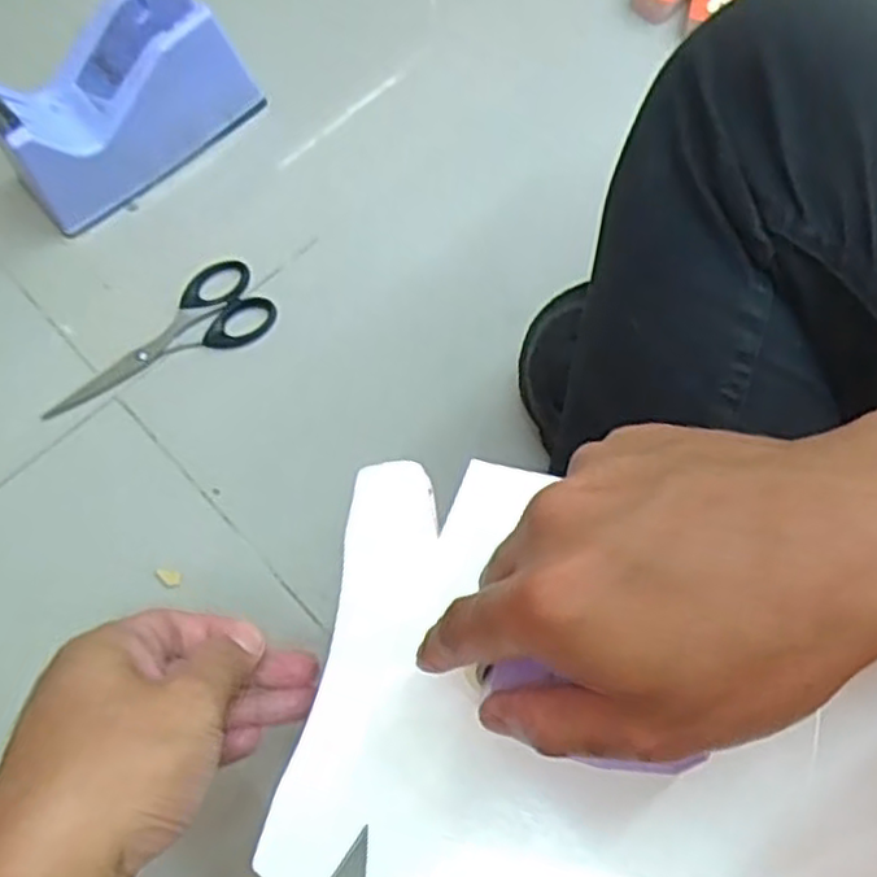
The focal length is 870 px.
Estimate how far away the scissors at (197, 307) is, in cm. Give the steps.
Edges: (45, 411), (273, 326)
True size parallel to the image plane ≈ 15.5 cm
Size in the image = √((273 - 45)² + (411 - 326)²) = 243 px
Distance from the camera = focal length · true size / size in the image = 870 · 15.5 / 243 = 55.5 cm
